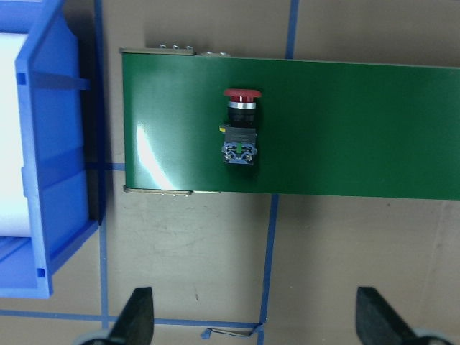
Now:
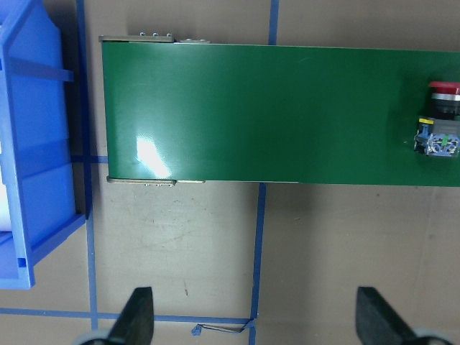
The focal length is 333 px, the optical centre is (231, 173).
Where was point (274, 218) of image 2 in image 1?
[285, 227]
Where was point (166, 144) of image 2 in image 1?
[183, 155]
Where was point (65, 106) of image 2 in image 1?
[81, 114]
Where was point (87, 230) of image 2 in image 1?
[100, 236]
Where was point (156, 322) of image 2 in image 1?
[166, 325]
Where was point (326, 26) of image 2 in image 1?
[342, 38]
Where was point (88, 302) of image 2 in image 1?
[99, 306]
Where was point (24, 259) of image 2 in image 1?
[43, 270]
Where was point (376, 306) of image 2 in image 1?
on the gripper
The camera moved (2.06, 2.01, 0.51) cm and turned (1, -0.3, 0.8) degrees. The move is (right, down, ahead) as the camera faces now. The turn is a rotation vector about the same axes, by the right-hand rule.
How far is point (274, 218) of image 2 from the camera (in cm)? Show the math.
Match in image 1: (285, 227)
Lens distortion: small
Without the rotation = (285, 227) rotated by (-1, 0.3, -0.8) degrees = (288, 232)
Disparity in x = 288 - 274 = 14 px
Pixels from centre = 288 - 231 = 57 px
Depth = (focal length × move right - pixels from centre × move ahead) / disparity = (333 × 2.06 - 57 × 0.51) / 14 = (685.98 - 29.07) / 14 = 656.91 / 14 = 46.9 cm
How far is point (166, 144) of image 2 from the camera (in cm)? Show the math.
Match in image 1: (183, 155)
Lens distortion: small
Without the rotation = (183, 155) rotated by (-1, 0.3, -0.8) degrees = (185, 161)
Disparity in x = 185 - 166 = 19 px
Pixels from centre = 185 - 231 = -46 px
Depth = (focal length × move right - pixels from centre × move ahead) / disparity = (333 × 2.06 - (-46) × 0.51) / 19 = (685.98 - (-23.46)) / 19 = 709.44 / 19 = 37.3 cm
